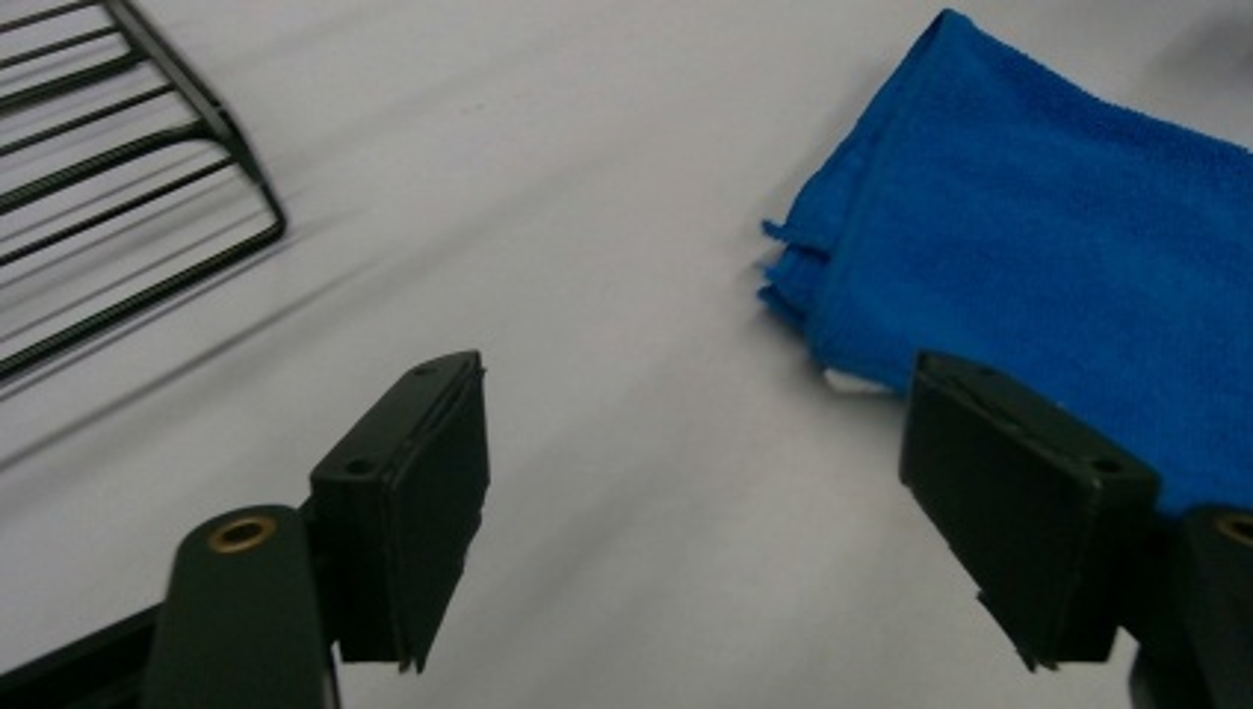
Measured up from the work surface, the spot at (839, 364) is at 1.7 centimeters.
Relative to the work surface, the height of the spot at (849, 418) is 0.0 centimeters.
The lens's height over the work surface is 15.8 centimeters.
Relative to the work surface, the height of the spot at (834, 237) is 1.7 centimeters.
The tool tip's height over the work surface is 5.8 centimeters.
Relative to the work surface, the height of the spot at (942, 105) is 1.6 centimeters.
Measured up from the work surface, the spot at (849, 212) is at 1.7 centimeters.
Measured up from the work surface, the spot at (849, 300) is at 1.8 centimeters.
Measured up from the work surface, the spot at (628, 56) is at 0.0 centimeters.
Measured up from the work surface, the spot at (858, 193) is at 1.7 centimeters.
